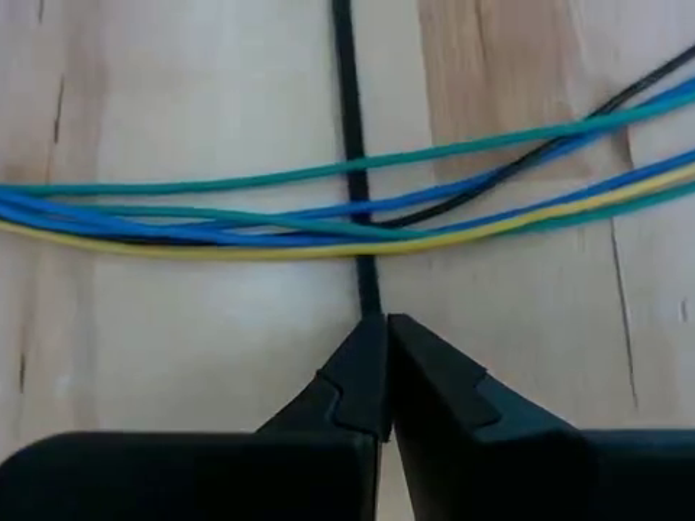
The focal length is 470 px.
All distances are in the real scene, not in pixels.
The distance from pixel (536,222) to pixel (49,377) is 119 mm.
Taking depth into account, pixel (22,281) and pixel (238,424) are 62 mm apart.
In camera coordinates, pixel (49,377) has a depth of 111 mm.
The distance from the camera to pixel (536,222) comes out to 105 mm.
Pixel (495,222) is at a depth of 106 mm.
